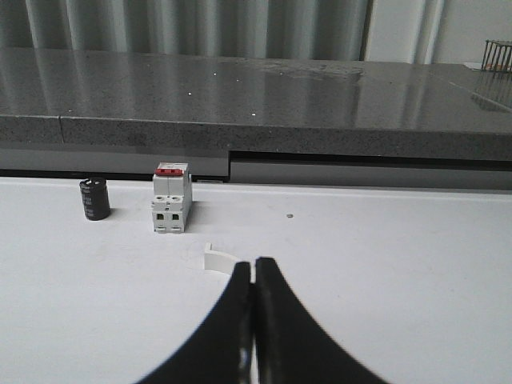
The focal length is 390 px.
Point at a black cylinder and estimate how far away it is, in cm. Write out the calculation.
Pixel: (93, 188)
Edges: (91, 177), (99, 219)
Span in pixels = √((99 - 91)² + (219 - 177)²) = 43 px
True span ≈ 5.2 cm
Distance = focal length × true span / span in pixels = 390 × 5.2 / 43 = 47.2 cm
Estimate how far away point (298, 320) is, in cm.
8.1
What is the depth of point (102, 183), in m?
0.482
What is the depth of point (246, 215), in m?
0.511
